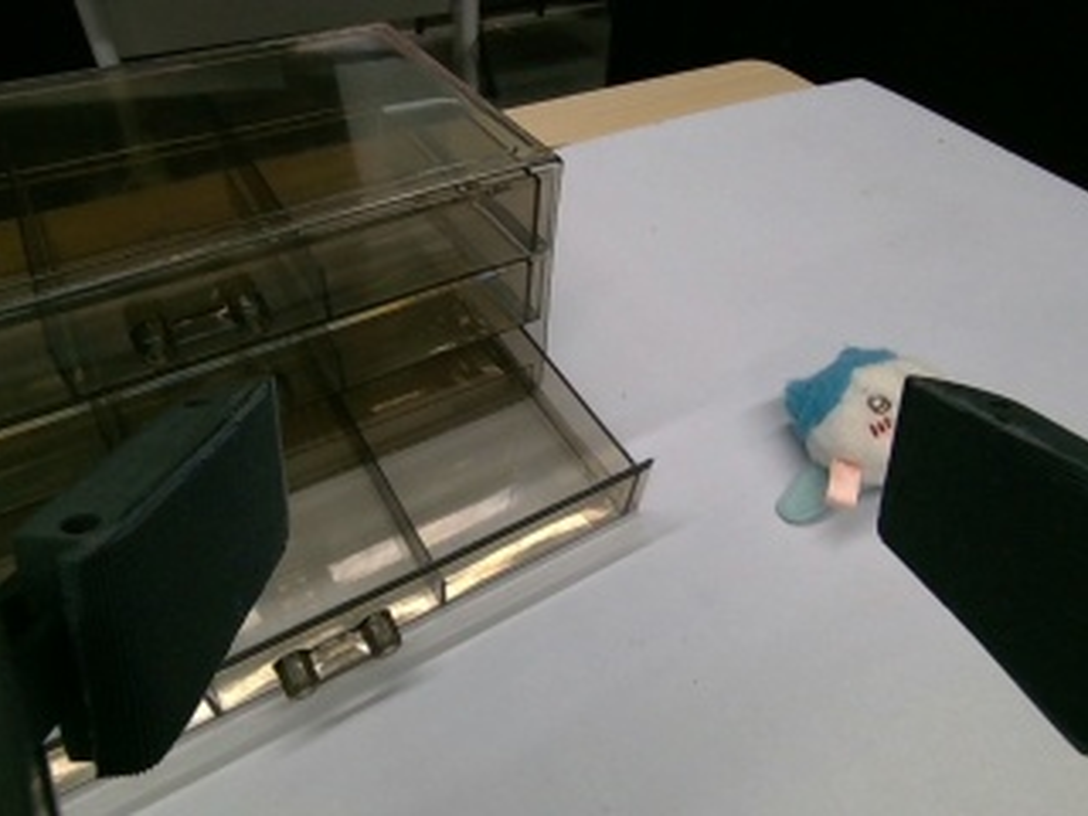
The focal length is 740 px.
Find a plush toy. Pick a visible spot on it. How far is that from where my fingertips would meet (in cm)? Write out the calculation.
Where the fingertips would meet: at (600, 457), depth: about 11.4 cm
Plush toy: at (841, 399), depth: about 27.2 cm
Ahead = object depth - fingertip depth = 27.2 - 11.4 = 15.8 cm
Right of the fingertips: about 10.3 cm
Down from the fingertips: about -1.1 cm
Distance = sqrt(ahead^2 + right^2 + down^2) = sqrt(15.8^2 + 10.3^2 + (-1.1)^2) = 18.9 cm
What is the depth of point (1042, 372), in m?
0.336
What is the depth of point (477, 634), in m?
0.233
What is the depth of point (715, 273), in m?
0.371
